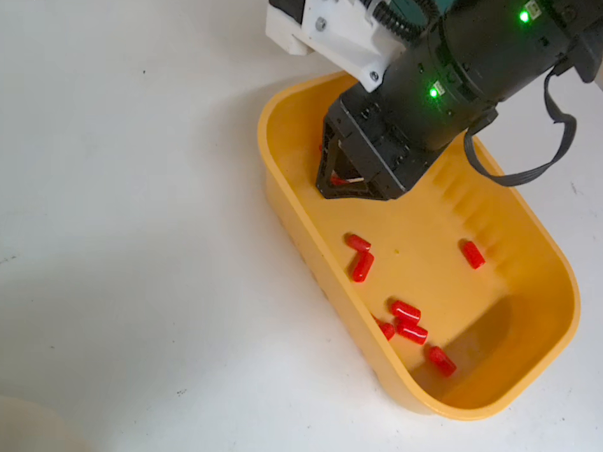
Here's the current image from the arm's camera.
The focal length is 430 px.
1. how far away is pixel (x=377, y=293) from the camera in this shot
31.8cm
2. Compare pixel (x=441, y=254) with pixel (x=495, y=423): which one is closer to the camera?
pixel (x=495, y=423)
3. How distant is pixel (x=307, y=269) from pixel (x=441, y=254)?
11.4cm
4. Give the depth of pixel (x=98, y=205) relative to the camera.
32.3cm
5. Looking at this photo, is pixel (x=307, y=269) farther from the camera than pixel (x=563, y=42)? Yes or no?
yes
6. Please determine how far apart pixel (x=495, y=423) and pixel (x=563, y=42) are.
24.1cm
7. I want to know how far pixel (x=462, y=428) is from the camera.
28.2cm
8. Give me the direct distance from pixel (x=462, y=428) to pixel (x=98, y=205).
29.0cm
